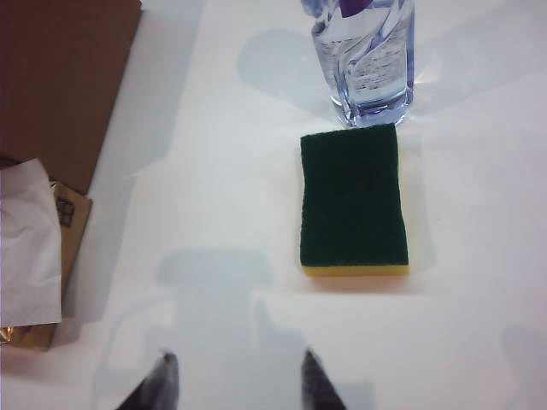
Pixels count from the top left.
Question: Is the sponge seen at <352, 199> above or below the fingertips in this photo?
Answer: Above

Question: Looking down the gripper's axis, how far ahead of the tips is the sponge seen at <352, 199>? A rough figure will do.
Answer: Approx. 7 inches

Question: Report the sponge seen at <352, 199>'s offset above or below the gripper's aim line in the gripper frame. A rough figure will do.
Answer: Down: 2 inches

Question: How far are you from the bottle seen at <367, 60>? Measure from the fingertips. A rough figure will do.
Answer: Approx. 8 inches

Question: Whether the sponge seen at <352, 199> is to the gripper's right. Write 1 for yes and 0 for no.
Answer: 1

